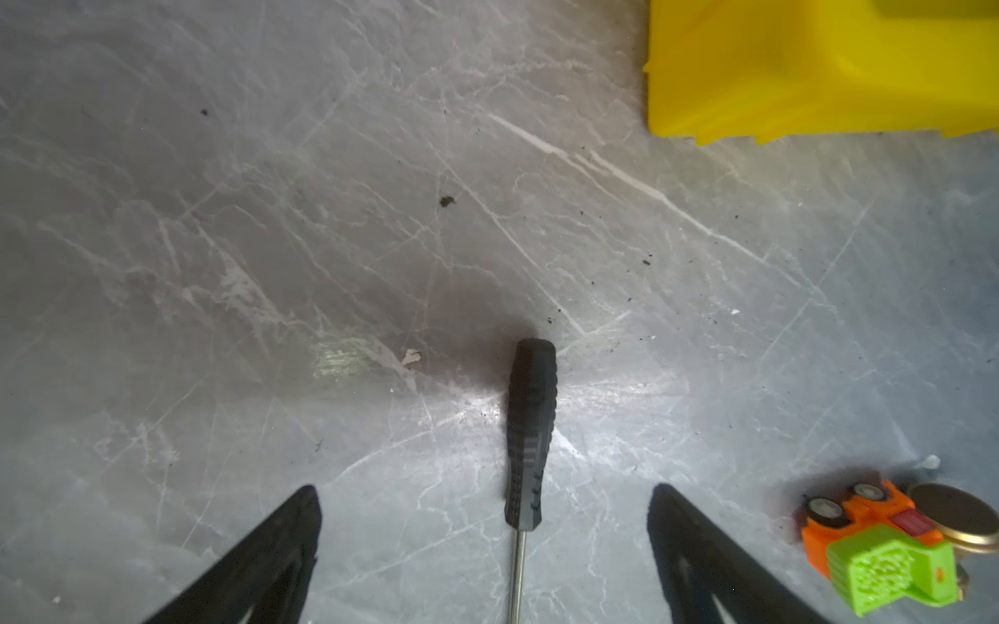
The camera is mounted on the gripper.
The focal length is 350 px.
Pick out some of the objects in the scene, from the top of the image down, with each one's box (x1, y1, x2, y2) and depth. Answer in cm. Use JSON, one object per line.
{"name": "black screwdriver", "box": [505, 339, 557, 624], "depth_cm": 12.8}
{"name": "orange green toy truck", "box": [802, 481, 959, 617], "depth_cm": 14.0}

